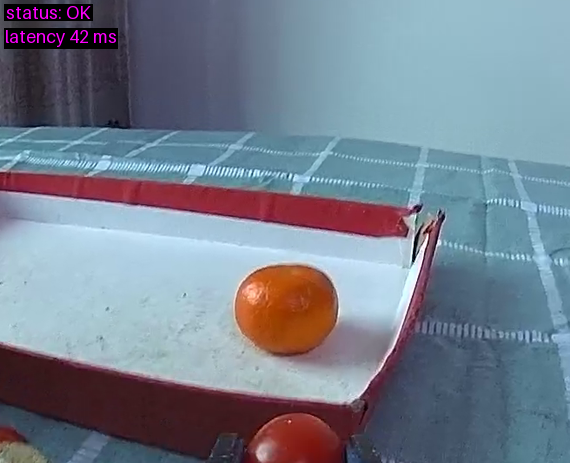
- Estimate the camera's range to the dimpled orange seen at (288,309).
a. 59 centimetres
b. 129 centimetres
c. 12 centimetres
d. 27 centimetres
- d. 27 centimetres
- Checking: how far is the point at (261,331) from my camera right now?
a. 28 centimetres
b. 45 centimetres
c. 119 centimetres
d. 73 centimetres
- a. 28 centimetres
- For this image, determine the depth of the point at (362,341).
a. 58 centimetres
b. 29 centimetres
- b. 29 centimetres
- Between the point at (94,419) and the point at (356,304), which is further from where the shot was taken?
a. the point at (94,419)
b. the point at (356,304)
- b. the point at (356,304)
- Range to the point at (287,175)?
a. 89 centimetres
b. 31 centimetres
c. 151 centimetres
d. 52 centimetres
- d. 52 centimetres
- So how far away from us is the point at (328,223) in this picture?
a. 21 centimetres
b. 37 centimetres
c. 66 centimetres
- b. 37 centimetres
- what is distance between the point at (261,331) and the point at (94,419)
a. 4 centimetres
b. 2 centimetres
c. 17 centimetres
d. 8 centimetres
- d. 8 centimetres
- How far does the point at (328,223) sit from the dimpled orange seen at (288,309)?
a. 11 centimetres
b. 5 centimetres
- a. 11 centimetres
